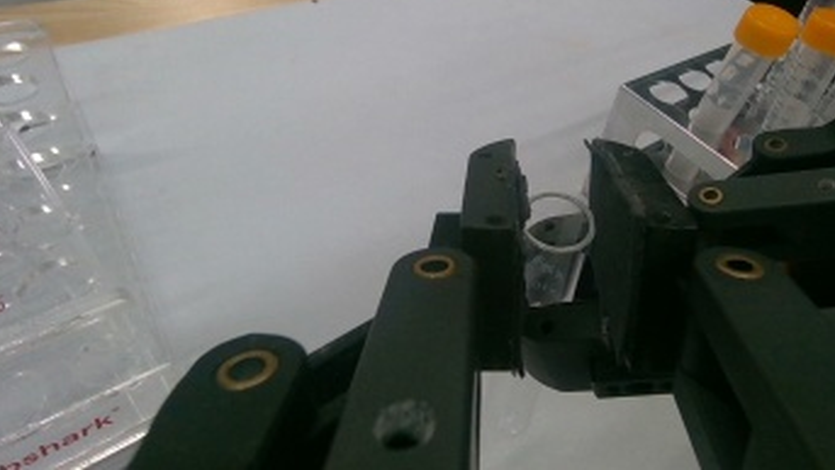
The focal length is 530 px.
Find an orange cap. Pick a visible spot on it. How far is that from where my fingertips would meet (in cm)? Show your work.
Where the fingertips would meet: pixel (547, 207), depth ~ 11.2 cm
Orange cap: pixel (770, 25), depth ~ 19.2 cm
Ahead = object depth - fingertip depth = 19.2 - 11.2 = 8.0 cm
Right of the fingertips ~ 8.9 cm
Down from the fingertips ~ -6.2 cm
Straight-line distance = sqrt(ahead**2 + right**2 + down**2) = sqrt(8.0**2 + 8.9**2 + (-6.2)**2) = 13.5 cm
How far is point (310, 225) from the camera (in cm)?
25.1
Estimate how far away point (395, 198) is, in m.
0.273
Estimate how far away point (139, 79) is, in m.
0.306
